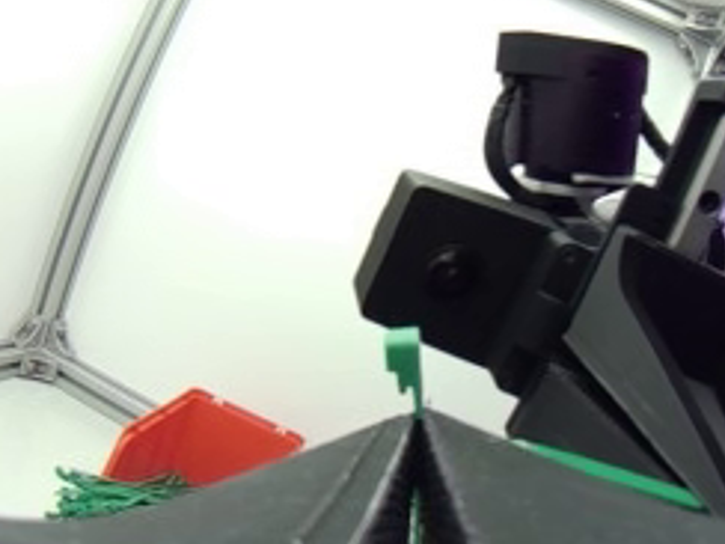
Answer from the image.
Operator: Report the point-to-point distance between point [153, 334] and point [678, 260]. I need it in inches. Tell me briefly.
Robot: I'd say 32.4 in.
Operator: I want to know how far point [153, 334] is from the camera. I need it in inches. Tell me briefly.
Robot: Looks like 34.9 in.
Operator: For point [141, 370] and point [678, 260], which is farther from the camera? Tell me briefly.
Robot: Point [141, 370] is the farther one.
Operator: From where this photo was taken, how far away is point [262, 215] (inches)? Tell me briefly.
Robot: 33.7 in or so.
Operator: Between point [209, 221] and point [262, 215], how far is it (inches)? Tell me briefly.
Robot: Straight line: 2.9 in.
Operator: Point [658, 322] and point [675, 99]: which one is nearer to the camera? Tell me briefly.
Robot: Point [658, 322] is the nearer one.
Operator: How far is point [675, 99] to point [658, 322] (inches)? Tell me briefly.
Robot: That's roughly 28.8 in.
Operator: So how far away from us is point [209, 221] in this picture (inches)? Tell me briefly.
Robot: Around 34.2 in.
